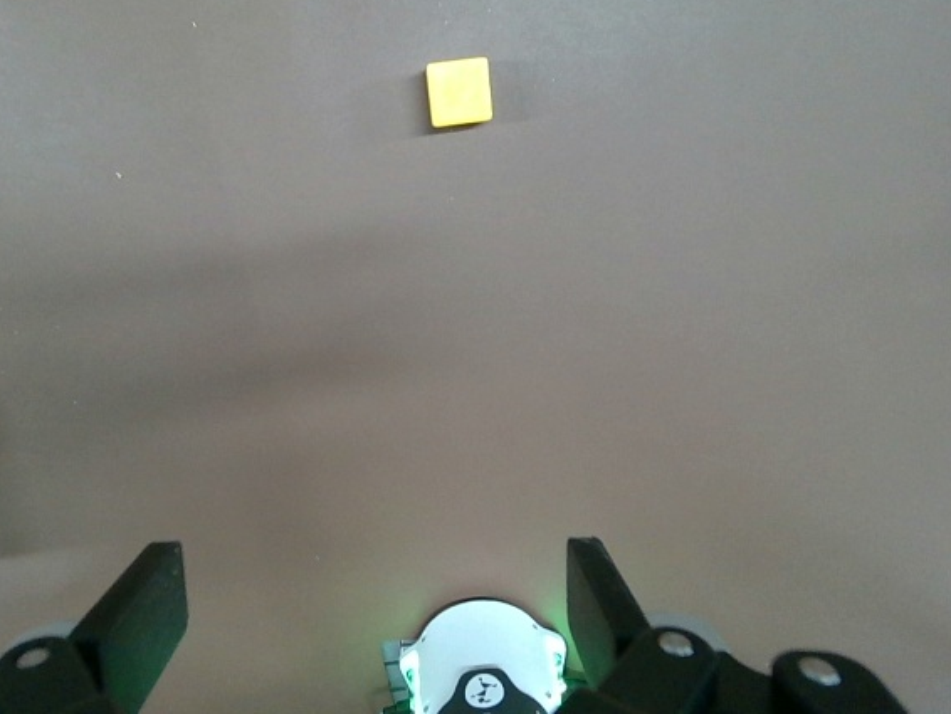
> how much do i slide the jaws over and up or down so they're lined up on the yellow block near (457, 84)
Go 4.6 cm right and 20.3 cm up.
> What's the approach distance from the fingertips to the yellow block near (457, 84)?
The yellow block near (457, 84) is 39.3 cm ahead.
